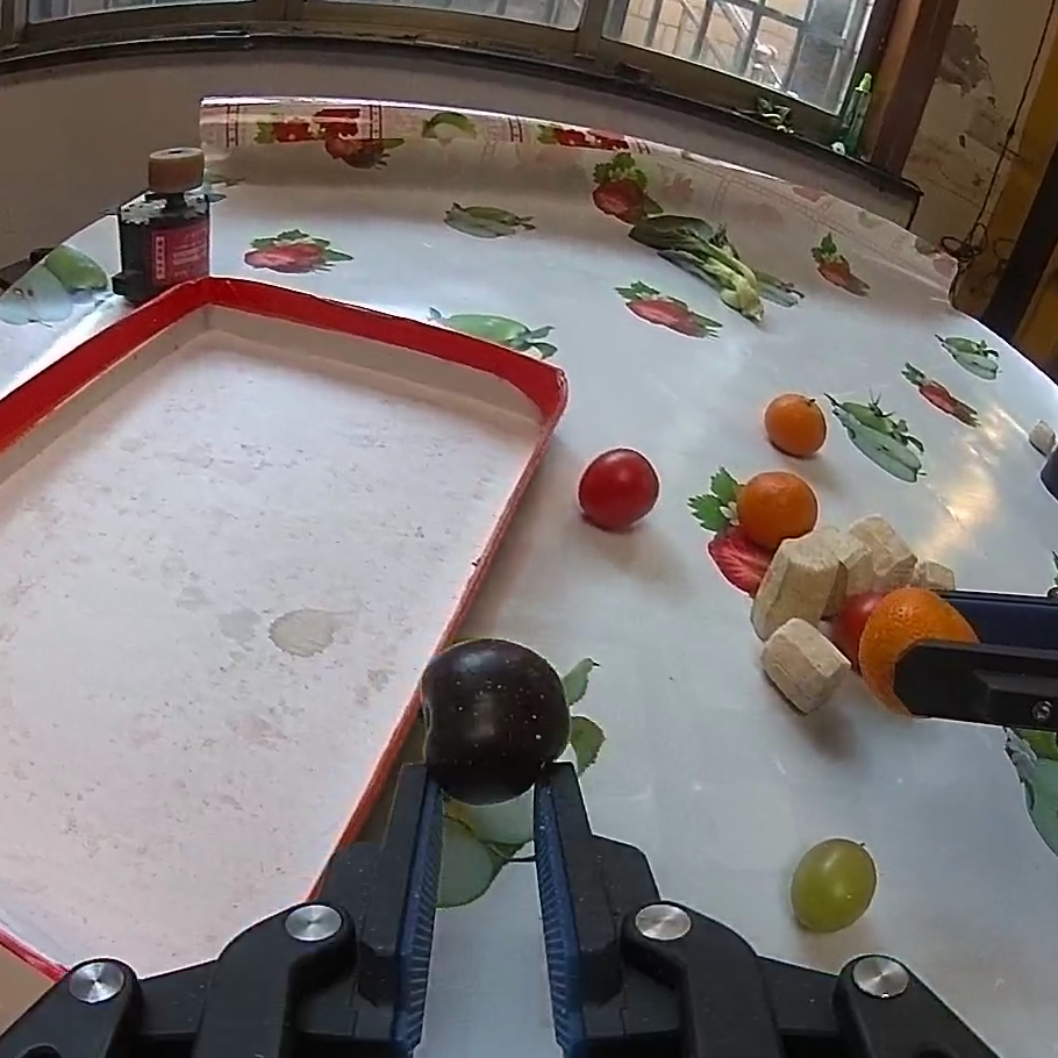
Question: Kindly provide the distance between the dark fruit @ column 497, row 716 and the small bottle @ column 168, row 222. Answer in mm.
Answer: 376 millimeters.

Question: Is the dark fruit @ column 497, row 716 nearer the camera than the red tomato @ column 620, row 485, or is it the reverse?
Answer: The dark fruit.

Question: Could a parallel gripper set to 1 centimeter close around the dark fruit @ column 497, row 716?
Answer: Nope.

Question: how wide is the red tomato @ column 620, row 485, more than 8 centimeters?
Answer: Nope.

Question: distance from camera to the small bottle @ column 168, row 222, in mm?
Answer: 341 millimeters.

